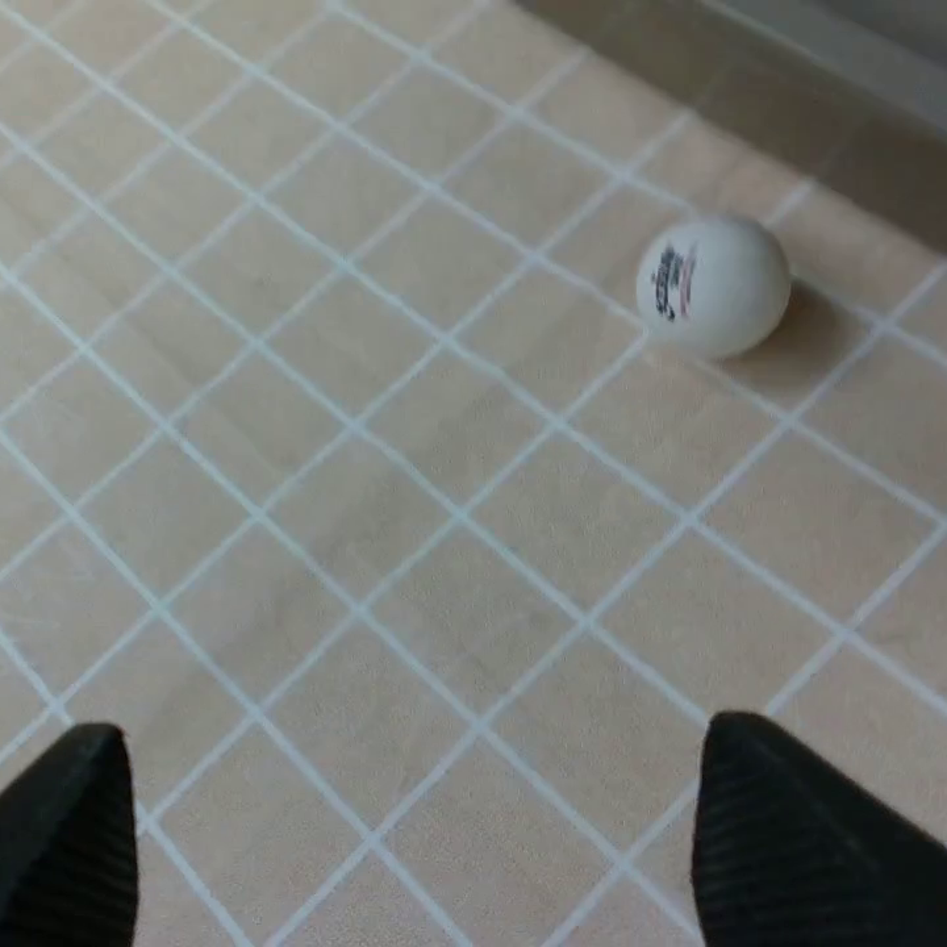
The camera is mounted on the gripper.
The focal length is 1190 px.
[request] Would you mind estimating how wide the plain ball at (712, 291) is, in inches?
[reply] 1.5
